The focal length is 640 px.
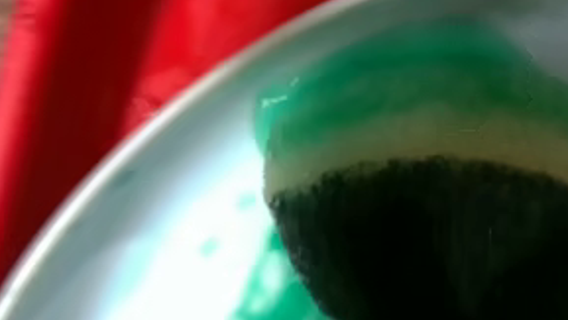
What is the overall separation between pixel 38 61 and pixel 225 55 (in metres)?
0.024

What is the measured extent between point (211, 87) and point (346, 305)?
0.035m

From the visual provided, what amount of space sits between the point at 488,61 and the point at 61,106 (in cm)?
5.7

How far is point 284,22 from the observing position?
0.303 feet

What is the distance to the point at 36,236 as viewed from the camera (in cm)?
9.4

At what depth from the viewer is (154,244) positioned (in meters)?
0.100

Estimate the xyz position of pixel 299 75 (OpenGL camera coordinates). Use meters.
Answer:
(0.003, 0.012, -0.091)

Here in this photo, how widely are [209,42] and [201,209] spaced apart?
0.024 m

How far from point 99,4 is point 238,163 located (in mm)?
29

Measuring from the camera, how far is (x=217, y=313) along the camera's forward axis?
0.344ft

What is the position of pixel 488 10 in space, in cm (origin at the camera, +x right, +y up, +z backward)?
(3.0, 2.2, -8.8)

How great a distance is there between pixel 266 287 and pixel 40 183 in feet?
0.117

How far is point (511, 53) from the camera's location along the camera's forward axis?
90 millimetres

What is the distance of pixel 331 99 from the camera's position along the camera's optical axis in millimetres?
88

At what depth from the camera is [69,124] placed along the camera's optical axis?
0.087 metres

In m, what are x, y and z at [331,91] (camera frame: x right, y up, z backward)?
(0.007, 0.010, -0.088)

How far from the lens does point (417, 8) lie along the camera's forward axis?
8.8 centimetres

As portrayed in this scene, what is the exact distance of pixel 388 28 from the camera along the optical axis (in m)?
0.089
